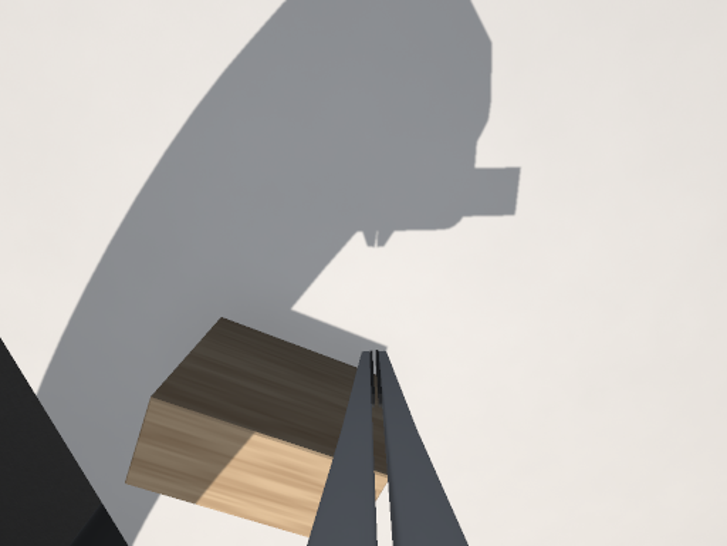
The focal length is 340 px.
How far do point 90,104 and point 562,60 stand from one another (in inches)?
8.83

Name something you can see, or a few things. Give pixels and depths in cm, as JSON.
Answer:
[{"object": "block", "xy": [250, 428], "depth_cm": 13.6}]

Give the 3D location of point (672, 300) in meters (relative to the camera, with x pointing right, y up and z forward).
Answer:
(0.179, -0.016, 0.199)

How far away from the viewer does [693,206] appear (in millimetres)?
183

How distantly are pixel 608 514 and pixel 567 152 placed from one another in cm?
25.9

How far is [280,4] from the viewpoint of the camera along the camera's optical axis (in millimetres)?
153

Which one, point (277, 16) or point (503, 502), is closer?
point (277, 16)

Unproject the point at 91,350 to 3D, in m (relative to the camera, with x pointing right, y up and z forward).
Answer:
(-0.161, -0.046, 0.204)

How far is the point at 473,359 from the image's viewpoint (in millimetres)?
209

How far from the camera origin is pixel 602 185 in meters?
0.179

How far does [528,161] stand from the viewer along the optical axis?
17.5 cm

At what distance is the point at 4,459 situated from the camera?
49.32 inches

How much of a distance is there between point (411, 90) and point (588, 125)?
9.0cm

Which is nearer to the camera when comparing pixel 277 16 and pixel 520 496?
pixel 277 16

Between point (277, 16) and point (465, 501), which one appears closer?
point (277, 16)

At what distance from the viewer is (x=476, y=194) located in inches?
7.05

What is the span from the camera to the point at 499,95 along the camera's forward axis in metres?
0.165

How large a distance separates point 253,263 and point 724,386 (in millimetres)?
301
